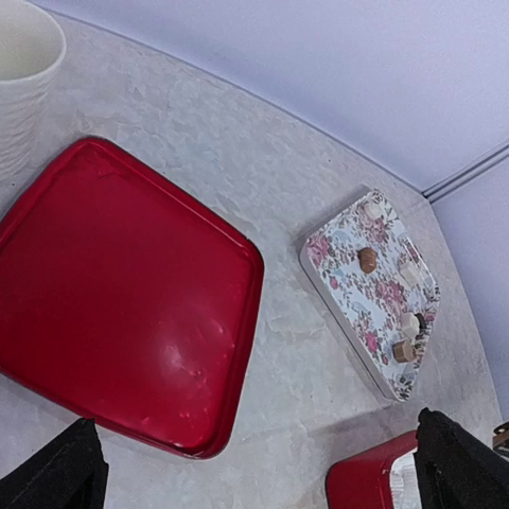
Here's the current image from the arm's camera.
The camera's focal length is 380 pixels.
The red lid sits, compared with the floral tray at (338, 276), to the left in the photo.
Pushing the red lid to the floral tray at (338, 276) moves it, in depth from the camera, farther
